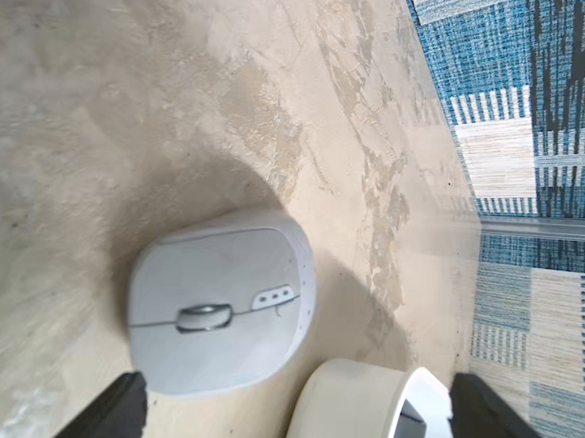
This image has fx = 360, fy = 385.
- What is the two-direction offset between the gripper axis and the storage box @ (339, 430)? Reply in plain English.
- Move the gripper 1.9 cm to the right and 9.9 cm down.
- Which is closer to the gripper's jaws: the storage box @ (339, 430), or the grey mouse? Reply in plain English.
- Go with the grey mouse.
